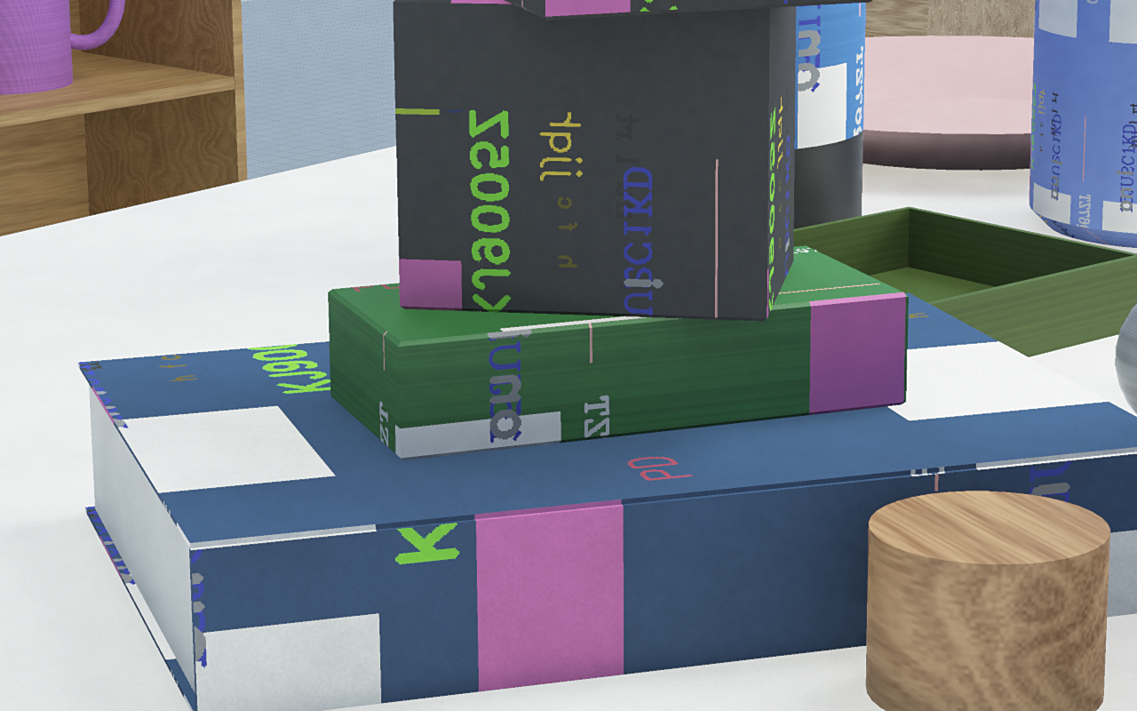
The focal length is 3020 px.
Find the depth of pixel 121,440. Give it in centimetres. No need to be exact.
63
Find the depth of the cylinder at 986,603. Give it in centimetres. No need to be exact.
54
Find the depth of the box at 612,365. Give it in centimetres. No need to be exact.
61
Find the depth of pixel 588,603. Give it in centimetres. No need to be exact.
57
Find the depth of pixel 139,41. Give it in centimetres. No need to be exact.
206
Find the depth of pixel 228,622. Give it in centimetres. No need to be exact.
55
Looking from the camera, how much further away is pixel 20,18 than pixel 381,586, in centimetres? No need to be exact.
136
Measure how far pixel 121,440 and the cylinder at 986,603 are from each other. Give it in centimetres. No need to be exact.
19
